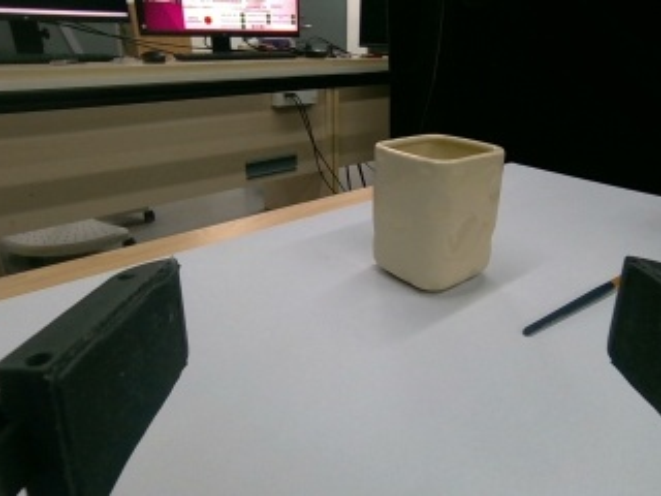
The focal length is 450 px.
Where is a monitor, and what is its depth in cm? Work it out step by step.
Location: (174, 19)
Edge pixels: (139, 25), (298, 25)
Span in pixels = 298 − 139 = 159 px
Actual span ≈ 58.8 cm
Depth = focal length × actual span ÷ span in pixels = 450 × 58.8 ÷ 159 = 166.4 cm
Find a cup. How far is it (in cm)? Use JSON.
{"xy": [436, 170], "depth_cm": 30.6}
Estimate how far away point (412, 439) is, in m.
0.226
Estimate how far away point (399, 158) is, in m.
0.326
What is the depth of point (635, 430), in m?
0.229
